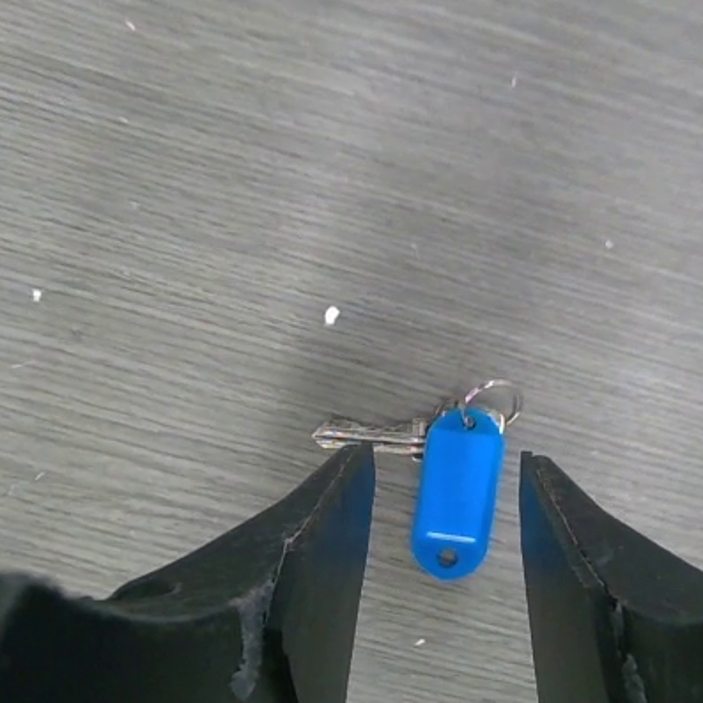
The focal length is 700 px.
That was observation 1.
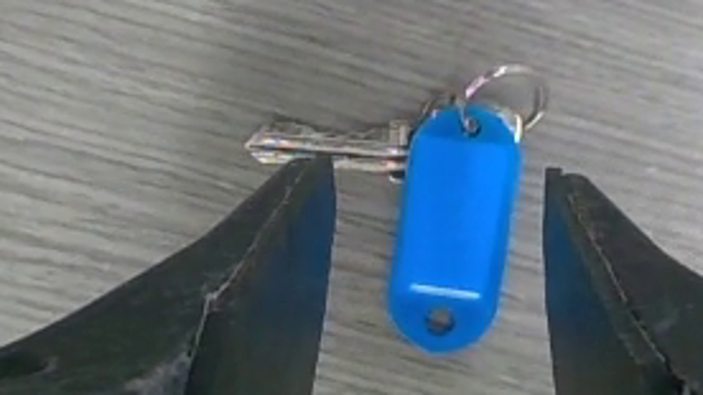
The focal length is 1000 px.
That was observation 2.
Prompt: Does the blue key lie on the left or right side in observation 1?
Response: right

